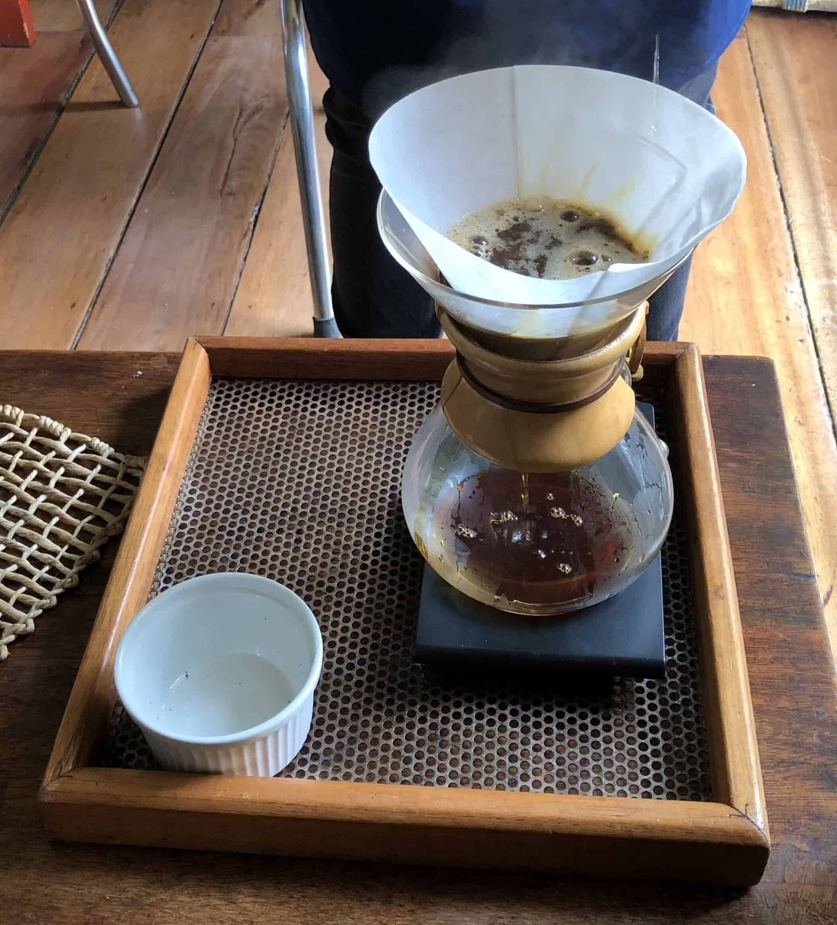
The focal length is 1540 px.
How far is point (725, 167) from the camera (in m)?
0.680
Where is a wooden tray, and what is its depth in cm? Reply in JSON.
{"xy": [422, 809], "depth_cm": 70.7}
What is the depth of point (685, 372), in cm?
89.7
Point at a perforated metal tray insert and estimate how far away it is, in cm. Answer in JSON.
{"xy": [363, 605], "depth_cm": 81.8}
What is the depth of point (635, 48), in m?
0.931
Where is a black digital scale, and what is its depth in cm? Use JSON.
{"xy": [549, 636], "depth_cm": 76.6}
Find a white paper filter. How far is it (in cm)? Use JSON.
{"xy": [558, 162], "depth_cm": 74.7}
